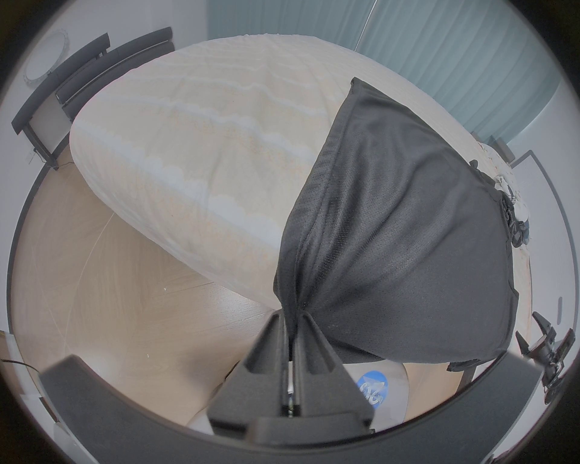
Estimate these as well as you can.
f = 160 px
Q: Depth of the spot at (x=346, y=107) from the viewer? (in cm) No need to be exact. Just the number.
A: 16
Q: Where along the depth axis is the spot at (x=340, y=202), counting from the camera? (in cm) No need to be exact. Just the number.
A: 11
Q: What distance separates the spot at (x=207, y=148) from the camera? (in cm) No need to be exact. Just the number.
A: 11
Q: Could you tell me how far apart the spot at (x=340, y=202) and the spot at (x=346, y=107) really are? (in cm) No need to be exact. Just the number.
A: 15
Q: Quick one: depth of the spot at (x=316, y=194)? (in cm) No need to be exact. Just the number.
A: 11
